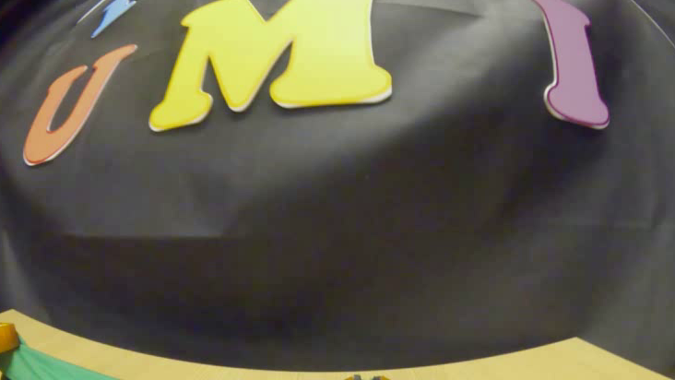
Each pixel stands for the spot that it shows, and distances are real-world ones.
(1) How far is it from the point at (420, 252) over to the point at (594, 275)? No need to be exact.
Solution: 28 cm
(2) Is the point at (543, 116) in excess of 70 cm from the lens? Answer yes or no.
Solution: no
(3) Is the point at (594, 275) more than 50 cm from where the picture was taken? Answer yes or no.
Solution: no
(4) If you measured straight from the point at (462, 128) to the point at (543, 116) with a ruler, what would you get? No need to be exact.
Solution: 13 cm
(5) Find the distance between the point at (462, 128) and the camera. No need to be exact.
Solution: 31 cm
